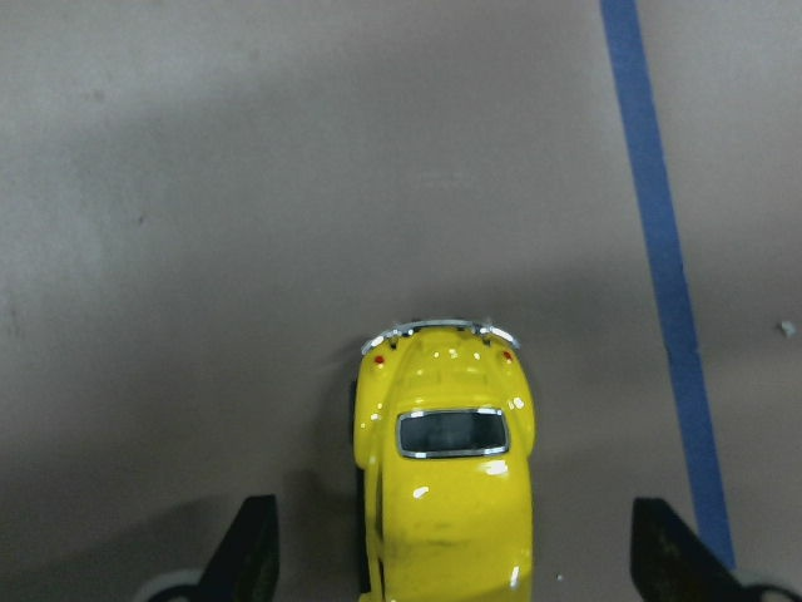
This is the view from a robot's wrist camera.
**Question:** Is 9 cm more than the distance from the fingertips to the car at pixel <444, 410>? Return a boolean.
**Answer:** True

